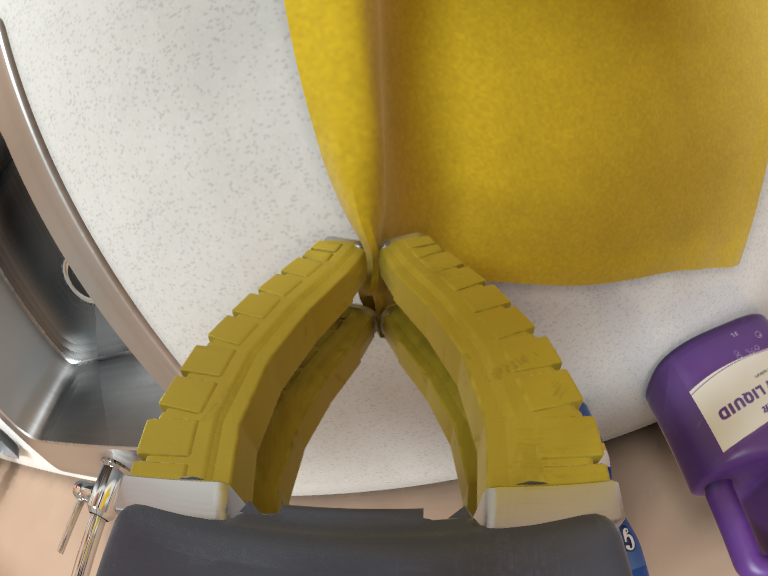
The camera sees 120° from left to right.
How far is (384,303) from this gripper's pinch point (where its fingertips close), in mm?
7

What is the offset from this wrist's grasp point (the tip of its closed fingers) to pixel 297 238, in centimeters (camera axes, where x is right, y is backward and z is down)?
(-4.2, -3.9, -2.6)

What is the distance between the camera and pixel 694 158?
0.150 m

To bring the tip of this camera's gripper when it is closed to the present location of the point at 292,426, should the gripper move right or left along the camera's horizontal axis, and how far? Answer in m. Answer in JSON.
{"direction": "left", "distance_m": 0.025}

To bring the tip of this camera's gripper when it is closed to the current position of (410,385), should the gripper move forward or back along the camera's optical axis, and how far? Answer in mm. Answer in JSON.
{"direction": "forward", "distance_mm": 108}

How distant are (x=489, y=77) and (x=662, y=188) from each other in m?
0.121

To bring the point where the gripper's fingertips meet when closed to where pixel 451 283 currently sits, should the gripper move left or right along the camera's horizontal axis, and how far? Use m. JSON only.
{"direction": "right", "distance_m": 0.022}

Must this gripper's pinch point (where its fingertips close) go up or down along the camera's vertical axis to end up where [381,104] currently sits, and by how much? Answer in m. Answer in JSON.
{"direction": "up", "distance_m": 0.060}

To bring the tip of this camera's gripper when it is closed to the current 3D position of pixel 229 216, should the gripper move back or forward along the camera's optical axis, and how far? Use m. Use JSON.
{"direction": "forward", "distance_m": 0.031}

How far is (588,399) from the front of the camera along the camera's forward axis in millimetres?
277

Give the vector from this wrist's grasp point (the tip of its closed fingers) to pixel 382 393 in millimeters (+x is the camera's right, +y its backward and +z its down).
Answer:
(2, -113, 76)

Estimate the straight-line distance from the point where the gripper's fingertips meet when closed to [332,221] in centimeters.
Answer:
5.3

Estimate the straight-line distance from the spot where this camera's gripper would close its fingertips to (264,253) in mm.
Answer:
78

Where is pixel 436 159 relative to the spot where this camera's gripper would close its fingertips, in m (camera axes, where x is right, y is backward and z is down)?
(0.026, -0.010, -0.058)

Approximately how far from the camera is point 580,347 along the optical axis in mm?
238

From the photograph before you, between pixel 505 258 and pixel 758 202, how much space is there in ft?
0.710

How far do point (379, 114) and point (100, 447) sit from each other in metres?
0.511

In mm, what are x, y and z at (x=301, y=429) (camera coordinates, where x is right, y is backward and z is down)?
(-25, -106, 44)

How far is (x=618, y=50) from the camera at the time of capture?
0.402 ft

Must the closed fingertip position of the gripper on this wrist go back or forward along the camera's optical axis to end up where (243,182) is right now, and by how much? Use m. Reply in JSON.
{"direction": "forward", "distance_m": 0.020}
